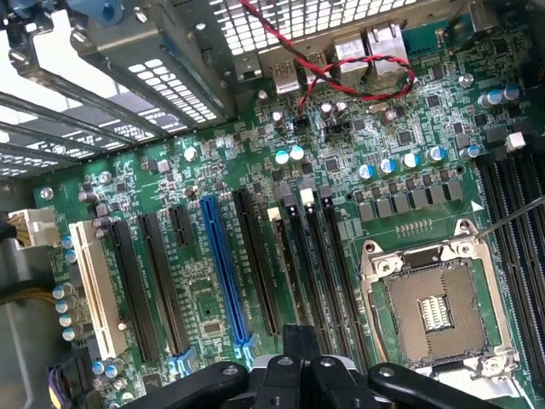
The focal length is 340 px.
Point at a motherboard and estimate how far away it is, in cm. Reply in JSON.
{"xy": [328, 217], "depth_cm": 19.9}
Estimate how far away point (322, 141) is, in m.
0.204
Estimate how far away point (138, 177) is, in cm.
21.5
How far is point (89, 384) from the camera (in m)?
0.210
